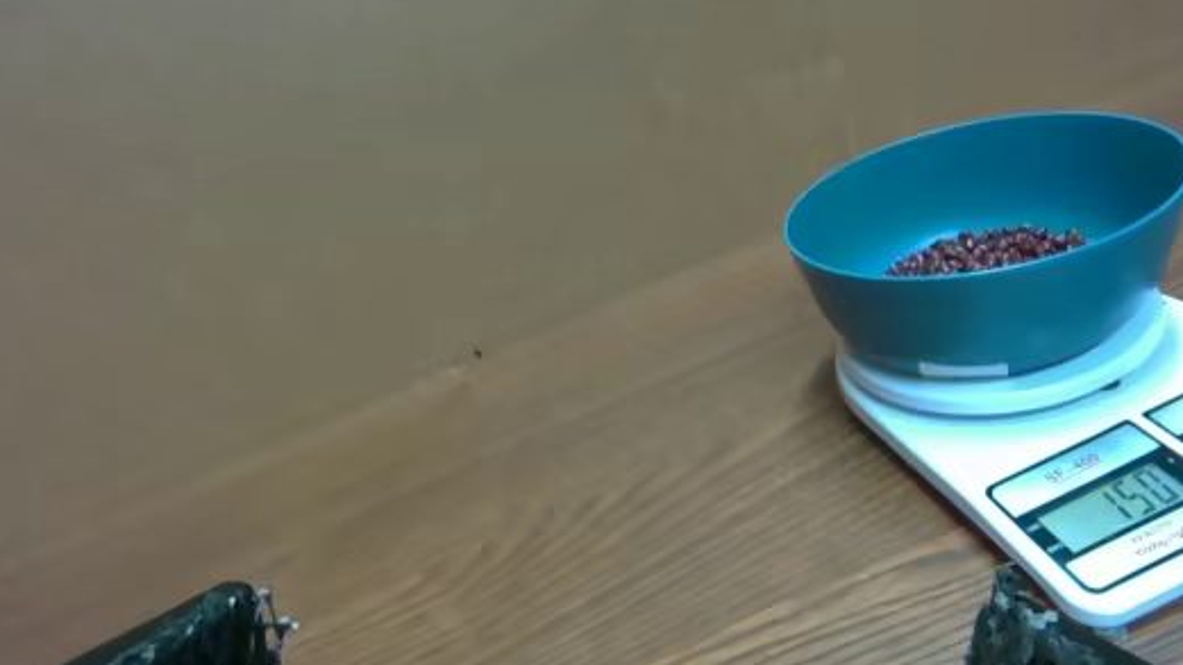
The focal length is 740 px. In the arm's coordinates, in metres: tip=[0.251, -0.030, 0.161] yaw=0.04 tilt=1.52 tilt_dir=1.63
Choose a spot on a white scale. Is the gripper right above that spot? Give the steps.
White scale: at (1143, 464)
Spot straight below the gripper: below the picture
Offset right in the picture ≈ 0.154 m
Offset up in the picture ≈ 0.155 m
Picture right, in the arm's axes = (cos(yaw), sin(yaw)) = (cos(0.04), sin(0.04)) = (0.999, 0.040)
Picture up, in the arm's axes = (-sin(yaw), cos(yaw)) = (-0.040, 0.999)
Move = offset right × picture right + offset up × picture up = 0.154 × (0.999, 0.040) + 0.155 × (-0.040, 0.999) = (0.148, 0.161) m
Target = tip + move = (0.251, -0.030) + (0.148, 0.161) = (0.399, 0.131) m
Length of the move = √(0.148² + 0.161²) = 0.219 m
Lined up (within 0.02 m)? 0.219 ≥ 0.02, so no
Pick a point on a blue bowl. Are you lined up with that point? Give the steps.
Blue bowl: at (1088, 171)
Spot straight below the gripper: below the picture
Offset right in the picture ≈ 0.208 m
Offset up in the picture ≈ 0.293 m
Picture right, in the arm's axes = (cos(yaw), sin(yaw)) = (cos(0.04), sin(0.04)) = (0.999, 0.040)
Picture up, in the arm's axes = (-sin(yaw), cos(yaw)) = (-0.040, 0.999)
Move = offset right × picture right + offset up × picture up = 0.208 × (0.999, 0.040) + 0.293 × (-0.040, 0.999) = (0.196, 0.301) m
Target = tip + move = (0.251, -0.030) + (0.196, 0.301) = (0.447, 0.271) m
Length of the move = √(0.196² + 0.301²) = 0.359 m
Lined up (within 0.02 m)? 0.359 ≥ 0.02, so no
